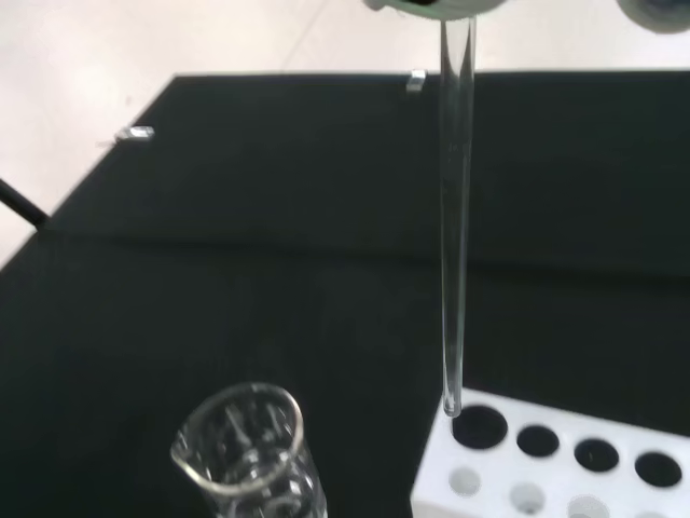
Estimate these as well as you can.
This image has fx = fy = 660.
Say whether the point at 43,286 sits closer to the lens than the point at 223,50 does. (Y/N) Answer: Y
If you measured straight from the point at 43,286 to the point at 223,50 with a ruler, what would you get (inches)? Just the number. Answer: 65.3
Which is at a greater distance from the camera, the point at 108,95 or the point at 228,175? Answer: point at 108,95
Checking: how far is the point at 526,310 from my camera right now (inches)? Just the number. Answer: 20.5
Need depth of the point at 68,239 from the camera. [inches] Just the number. Answer: 26.6
Could you estimate how far the point at 340,277 is from the camera (inches)? Just the number. Answer: 22.7
